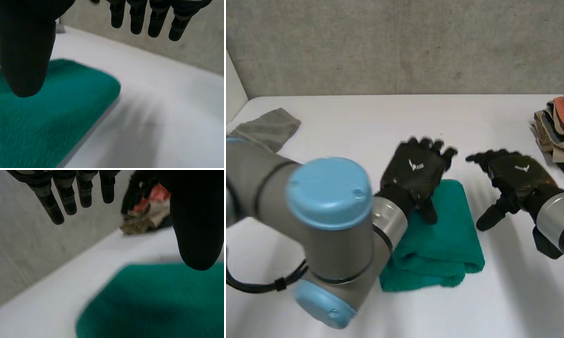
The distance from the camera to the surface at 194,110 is 30cm.
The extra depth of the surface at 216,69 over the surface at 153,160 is 40cm.
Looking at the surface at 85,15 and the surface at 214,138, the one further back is the surface at 85,15.
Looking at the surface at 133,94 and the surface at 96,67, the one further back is the surface at 96,67.
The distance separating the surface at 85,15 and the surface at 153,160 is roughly 84cm.
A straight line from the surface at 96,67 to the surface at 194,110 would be 27cm long.
